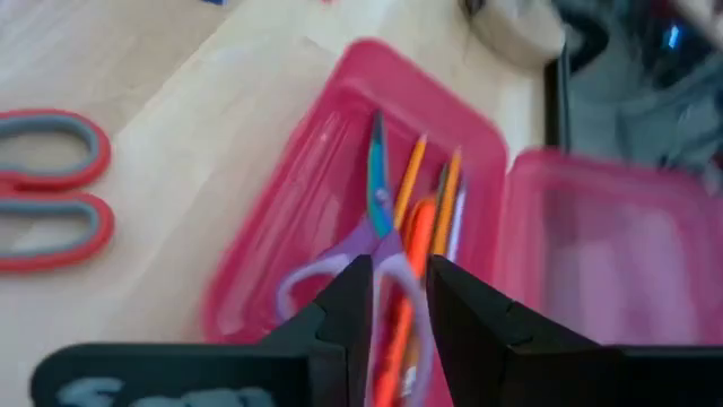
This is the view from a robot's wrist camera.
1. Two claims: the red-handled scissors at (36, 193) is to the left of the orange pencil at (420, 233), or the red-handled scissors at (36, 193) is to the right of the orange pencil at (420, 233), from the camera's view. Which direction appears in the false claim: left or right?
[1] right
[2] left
1
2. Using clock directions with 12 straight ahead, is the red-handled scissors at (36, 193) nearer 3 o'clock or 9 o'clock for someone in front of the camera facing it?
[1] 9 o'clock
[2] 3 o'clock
2
